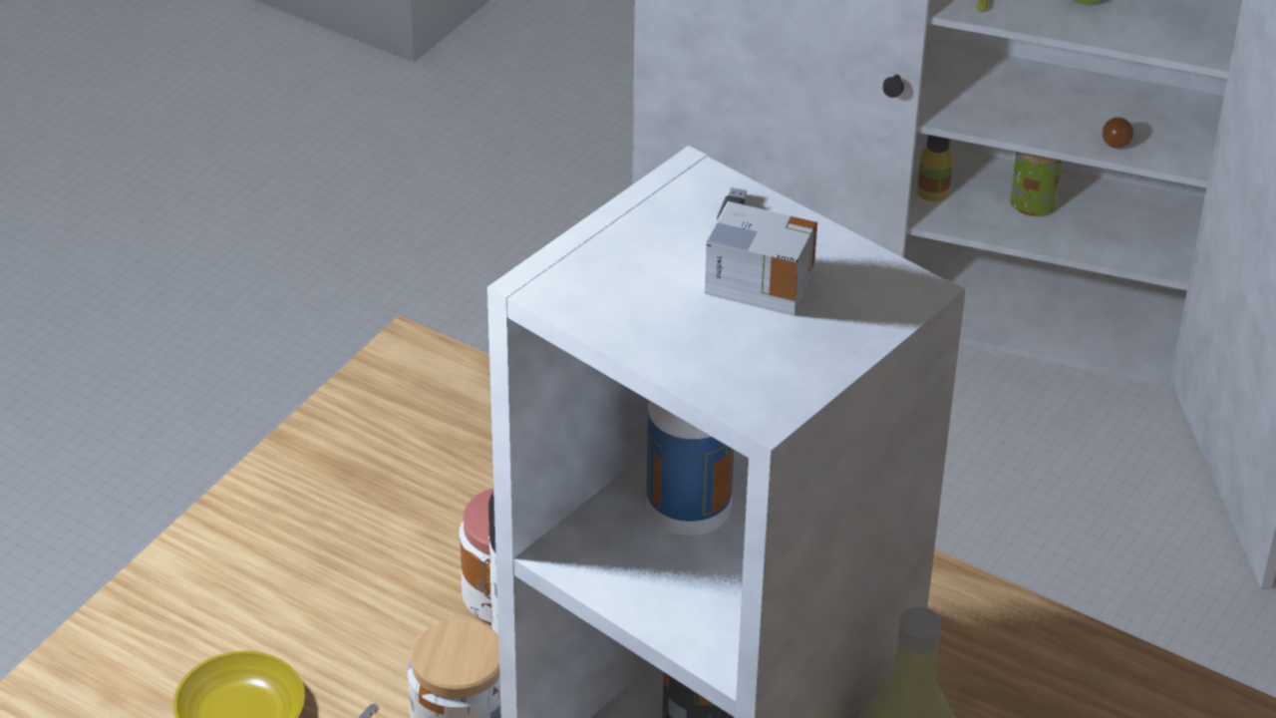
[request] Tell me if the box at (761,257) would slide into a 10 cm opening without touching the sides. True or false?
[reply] true
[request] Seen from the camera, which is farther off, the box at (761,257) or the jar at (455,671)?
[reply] jar
